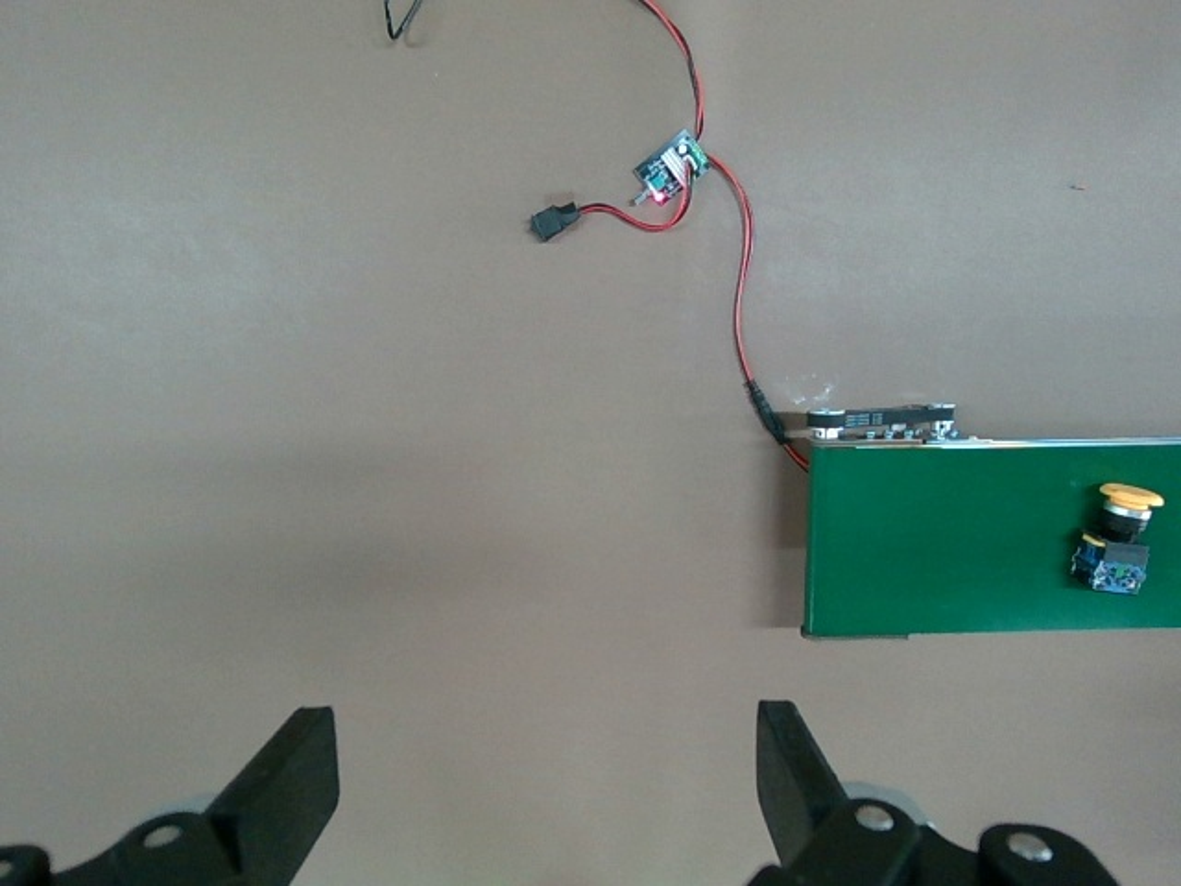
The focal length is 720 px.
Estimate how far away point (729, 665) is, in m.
0.634
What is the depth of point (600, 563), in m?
0.617
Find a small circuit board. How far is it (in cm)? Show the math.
Location: (678, 165)
Endpoints: (643, 188), (700, 147)
Size in pixels = sqrt((700 - 643)^2 + (188 - 147)^2) = 70 px
Actual size: about 5.3 cm
Depth = focal length * actual size / size in pixels = 720 * 5.3 / 70 = 54.5 cm
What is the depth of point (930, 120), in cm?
55.6
